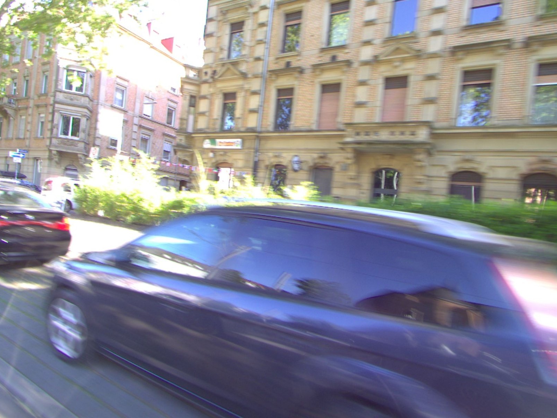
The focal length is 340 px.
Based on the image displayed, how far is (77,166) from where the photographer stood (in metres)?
29.2

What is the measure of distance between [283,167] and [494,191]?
926 cm

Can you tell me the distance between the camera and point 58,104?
90.3 ft

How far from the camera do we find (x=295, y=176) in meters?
17.0

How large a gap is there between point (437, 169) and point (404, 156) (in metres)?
1.37

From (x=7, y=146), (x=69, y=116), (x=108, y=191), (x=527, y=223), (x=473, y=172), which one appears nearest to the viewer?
(x=527, y=223)

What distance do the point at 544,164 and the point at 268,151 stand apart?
11417mm

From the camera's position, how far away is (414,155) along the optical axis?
13.3 metres

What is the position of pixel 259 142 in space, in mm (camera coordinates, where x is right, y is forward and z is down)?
(-1020, 18141, -3328)

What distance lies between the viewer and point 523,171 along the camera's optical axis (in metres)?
12.3

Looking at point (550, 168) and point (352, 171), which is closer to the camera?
point (550, 168)

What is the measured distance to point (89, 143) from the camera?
96.2ft

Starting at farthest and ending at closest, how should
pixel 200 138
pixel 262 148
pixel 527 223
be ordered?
pixel 200 138
pixel 262 148
pixel 527 223

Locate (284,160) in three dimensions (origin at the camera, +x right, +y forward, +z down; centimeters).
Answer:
(32, 1729, -232)

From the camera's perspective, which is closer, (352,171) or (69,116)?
(352,171)

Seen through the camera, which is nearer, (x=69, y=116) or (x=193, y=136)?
(x=193, y=136)

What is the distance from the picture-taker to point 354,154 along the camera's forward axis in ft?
48.5

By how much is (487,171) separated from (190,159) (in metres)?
15.2

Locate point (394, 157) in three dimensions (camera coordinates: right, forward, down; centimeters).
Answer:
(491, 1454, -208)

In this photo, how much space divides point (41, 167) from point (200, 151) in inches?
704

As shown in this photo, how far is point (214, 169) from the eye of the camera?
64.6 feet

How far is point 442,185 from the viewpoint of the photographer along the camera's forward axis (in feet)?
44.8

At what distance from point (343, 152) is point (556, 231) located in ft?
31.7
